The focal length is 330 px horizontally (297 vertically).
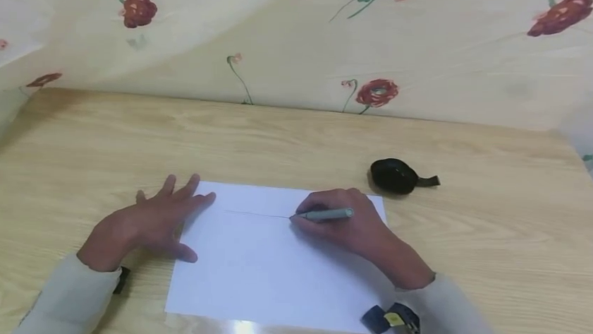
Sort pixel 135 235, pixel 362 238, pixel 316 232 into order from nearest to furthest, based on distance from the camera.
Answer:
pixel 135 235
pixel 362 238
pixel 316 232

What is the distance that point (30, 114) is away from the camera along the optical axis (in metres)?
0.55

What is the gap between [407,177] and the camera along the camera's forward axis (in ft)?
1.86

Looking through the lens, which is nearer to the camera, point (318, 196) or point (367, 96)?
point (318, 196)

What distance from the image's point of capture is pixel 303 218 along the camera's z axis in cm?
47.2

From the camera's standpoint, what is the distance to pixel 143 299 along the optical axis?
0.41 meters

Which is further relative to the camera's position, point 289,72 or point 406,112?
point 406,112

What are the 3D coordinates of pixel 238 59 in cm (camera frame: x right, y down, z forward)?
(-10.2, -21.2, 58.0)

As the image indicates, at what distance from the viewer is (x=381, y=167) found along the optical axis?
56.6 centimetres

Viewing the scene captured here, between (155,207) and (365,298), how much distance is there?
0.30 metres

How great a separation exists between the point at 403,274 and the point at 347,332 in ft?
0.39

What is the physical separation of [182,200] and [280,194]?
15.6cm

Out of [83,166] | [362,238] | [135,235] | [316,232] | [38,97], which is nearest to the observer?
[135,235]

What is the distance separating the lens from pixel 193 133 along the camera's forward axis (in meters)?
0.58

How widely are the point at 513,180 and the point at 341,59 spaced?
0.35m

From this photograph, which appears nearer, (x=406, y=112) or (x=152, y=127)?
(x=152, y=127)

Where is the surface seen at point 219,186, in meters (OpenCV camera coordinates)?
(-0.122, 0.035, 0.522)

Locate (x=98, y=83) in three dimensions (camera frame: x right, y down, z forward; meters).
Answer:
(-0.394, -0.186, 0.603)

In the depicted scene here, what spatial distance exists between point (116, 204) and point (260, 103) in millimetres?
338

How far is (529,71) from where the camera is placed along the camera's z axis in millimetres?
584

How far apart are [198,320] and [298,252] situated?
162 millimetres

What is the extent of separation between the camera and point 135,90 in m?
0.63

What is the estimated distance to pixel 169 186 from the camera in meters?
0.51
